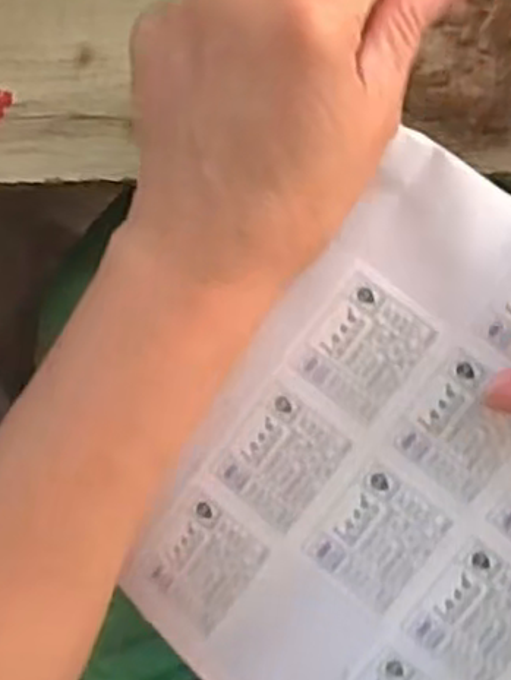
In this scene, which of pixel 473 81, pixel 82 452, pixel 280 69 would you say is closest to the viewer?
pixel 280 69

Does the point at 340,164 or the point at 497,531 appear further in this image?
the point at 497,531

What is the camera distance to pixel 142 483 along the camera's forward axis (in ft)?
1.001

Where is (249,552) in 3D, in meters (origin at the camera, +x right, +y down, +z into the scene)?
(-0.002, 0.070, 0.335)

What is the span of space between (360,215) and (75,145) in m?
0.148

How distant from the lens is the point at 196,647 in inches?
13.40

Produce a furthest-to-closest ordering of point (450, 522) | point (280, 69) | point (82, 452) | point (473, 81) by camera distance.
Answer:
point (473, 81) > point (450, 522) > point (82, 452) > point (280, 69)

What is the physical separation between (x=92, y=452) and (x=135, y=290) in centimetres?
4.8

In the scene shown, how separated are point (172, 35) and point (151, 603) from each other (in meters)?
0.189

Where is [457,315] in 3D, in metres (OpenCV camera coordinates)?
(0.064, -0.008, 0.317)

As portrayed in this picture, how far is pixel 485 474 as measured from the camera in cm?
31.8

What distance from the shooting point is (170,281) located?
0.945 feet

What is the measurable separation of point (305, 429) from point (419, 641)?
0.249 feet

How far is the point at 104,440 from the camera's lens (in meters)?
0.292

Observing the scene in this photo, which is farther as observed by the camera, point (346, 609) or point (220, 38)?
point (346, 609)

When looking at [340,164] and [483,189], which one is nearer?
[340,164]

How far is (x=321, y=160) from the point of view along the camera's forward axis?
0.907 feet

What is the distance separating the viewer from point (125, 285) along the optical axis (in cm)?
29.5

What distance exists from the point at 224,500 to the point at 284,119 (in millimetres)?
133

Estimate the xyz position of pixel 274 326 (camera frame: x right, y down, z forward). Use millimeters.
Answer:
(6, -5, 330)

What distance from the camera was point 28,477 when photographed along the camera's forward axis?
29.8 centimetres

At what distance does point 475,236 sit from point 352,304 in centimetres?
4.5

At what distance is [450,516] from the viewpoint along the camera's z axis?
321 mm
